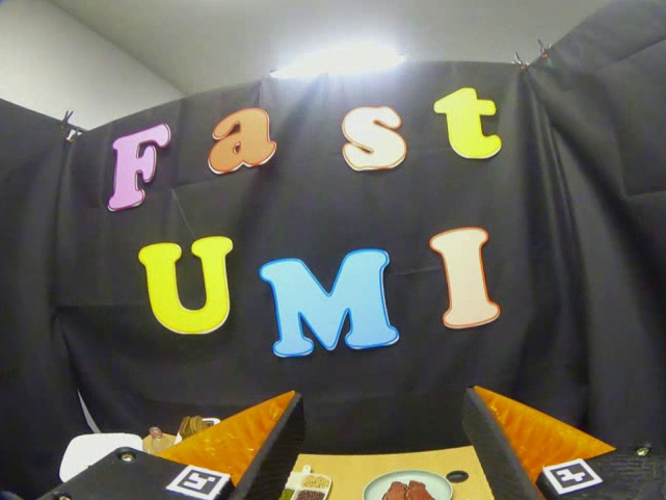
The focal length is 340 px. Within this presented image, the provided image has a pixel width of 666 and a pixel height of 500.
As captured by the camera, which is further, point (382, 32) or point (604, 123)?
point (382, 32)

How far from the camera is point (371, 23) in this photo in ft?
6.469

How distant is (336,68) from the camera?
958 mm

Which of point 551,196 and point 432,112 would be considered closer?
point 551,196

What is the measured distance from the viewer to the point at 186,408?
876mm

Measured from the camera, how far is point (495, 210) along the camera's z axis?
0.820 m

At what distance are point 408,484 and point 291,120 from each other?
1.140 metres

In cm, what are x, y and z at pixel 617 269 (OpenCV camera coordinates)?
(63.3, 4.8, 54.7)

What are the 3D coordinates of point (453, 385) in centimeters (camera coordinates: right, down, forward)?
(32.1, 42.5, 80.7)

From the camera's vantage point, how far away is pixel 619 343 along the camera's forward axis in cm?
50.9

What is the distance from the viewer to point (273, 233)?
89.4 centimetres

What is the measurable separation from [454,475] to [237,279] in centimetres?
80.1

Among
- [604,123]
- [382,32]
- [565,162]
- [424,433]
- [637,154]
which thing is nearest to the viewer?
[637,154]

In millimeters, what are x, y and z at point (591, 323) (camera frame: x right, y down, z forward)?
(603, 200, 596)

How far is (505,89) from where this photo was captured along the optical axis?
846 mm

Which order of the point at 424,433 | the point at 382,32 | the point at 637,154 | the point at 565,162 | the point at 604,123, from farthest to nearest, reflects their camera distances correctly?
the point at 382,32, the point at 424,433, the point at 565,162, the point at 604,123, the point at 637,154

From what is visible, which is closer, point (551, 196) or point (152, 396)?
point (551, 196)

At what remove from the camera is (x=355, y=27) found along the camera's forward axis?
6.645 feet

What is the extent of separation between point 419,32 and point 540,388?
2.771m

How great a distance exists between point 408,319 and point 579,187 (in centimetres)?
60.4

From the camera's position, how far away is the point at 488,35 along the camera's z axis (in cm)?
198.0

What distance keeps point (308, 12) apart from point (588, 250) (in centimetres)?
241.2

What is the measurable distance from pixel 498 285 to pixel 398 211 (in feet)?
1.147
